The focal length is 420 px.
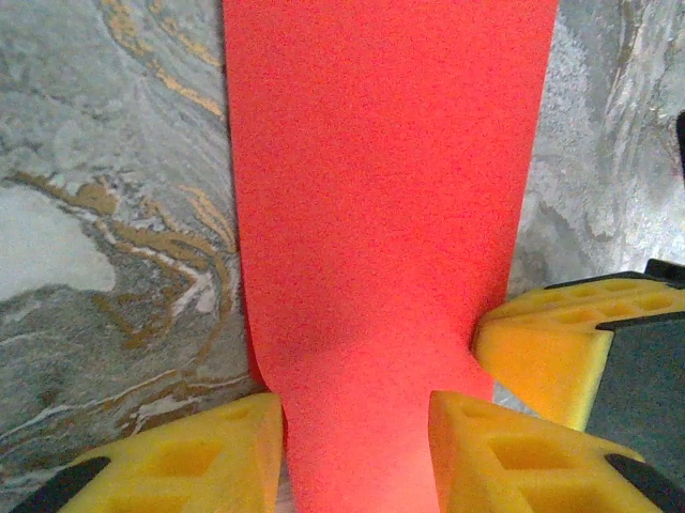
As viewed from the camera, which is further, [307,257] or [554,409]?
[554,409]

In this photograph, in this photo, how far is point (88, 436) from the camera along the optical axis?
72mm

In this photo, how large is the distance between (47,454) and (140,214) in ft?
0.142

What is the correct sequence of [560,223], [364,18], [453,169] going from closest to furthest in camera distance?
[364,18]
[453,169]
[560,223]

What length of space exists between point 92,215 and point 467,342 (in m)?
0.117

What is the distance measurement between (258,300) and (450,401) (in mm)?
43

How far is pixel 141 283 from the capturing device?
2.82 inches

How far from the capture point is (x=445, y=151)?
0.109 metres

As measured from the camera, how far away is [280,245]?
0.280 feet

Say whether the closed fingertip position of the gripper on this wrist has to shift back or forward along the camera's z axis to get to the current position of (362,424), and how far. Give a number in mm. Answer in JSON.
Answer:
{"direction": "forward", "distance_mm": 25}

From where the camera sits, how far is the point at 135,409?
77mm

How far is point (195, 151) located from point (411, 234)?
5.8 cm

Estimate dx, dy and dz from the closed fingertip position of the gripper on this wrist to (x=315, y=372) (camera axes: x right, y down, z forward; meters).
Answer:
(-0.009, -0.007, 0.009)

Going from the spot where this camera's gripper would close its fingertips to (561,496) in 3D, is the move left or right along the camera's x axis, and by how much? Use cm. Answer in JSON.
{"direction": "right", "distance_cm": 2.9}

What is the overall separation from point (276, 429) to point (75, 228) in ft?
0.177

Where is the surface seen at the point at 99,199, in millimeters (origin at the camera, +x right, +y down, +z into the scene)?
(-38, -9, 64)

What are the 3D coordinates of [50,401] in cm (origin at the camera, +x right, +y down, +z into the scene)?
(-4.8, 2.3, 6.7)

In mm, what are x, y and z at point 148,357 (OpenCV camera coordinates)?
(-36, 18, 75)

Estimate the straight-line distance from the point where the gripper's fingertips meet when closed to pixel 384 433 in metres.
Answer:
0.038

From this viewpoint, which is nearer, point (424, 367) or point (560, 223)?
point (424, 367)

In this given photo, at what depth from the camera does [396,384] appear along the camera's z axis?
0.401 ft

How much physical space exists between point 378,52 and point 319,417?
8.7 centimetres

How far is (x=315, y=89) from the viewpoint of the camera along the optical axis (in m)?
0.081

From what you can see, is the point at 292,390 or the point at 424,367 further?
the point at 424,367

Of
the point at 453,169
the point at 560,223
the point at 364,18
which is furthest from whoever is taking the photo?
the point at 560,223

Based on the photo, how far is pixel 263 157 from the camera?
78 mm

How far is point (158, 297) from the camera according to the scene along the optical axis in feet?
0.242
